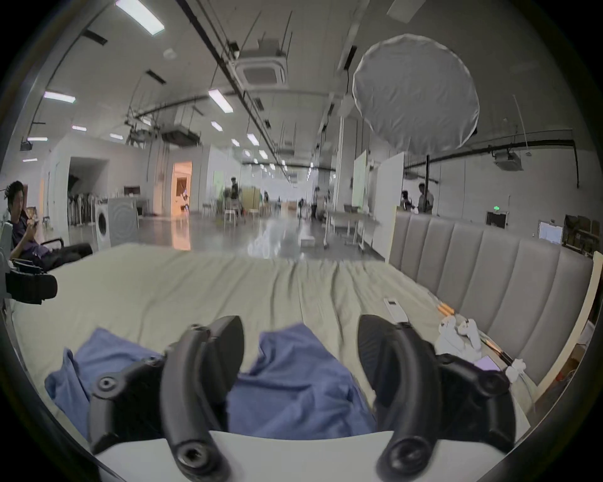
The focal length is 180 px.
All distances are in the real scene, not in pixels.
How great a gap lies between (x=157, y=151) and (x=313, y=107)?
6500 millimetres

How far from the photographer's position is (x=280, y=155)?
7420 mm

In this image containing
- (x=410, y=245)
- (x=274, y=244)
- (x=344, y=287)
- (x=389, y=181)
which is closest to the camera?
(x=344, y=287)

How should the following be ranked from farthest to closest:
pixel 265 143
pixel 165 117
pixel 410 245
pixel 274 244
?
pixel 265 143
pixel 165 117
pixel 274 244
pixel 410 245

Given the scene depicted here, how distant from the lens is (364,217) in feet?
10.990

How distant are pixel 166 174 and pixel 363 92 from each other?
8.163 m

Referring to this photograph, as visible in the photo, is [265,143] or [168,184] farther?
[265,143]

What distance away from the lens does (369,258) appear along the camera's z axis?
9.664ft

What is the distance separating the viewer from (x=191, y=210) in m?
6.351

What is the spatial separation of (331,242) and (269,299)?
3.430 m

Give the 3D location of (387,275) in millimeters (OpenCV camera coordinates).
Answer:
(461, 185, 874)

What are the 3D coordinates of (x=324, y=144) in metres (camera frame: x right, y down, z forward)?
(0.973, -4.131, 6.840)

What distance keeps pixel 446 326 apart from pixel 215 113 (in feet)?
27.175

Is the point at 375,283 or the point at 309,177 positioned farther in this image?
the point at 309,177

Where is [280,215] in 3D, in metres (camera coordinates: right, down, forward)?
(-0.856, -1.042, 7.037)

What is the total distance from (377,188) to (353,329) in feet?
11.518

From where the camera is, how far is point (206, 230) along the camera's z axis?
415.8cm

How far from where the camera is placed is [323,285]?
0.739m

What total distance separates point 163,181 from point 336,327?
8.473 meters

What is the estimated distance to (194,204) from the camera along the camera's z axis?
20.725ft

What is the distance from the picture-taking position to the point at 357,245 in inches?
152.20

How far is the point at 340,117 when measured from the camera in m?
5.439
